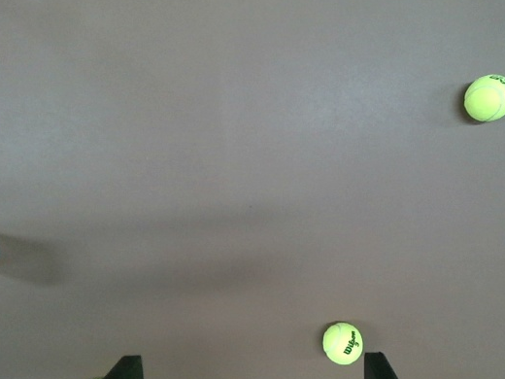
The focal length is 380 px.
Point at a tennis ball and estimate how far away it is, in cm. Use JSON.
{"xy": [491, 94], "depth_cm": 54.4}
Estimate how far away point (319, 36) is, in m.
0.578
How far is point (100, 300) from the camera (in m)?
0.683
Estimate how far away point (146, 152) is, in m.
0.625
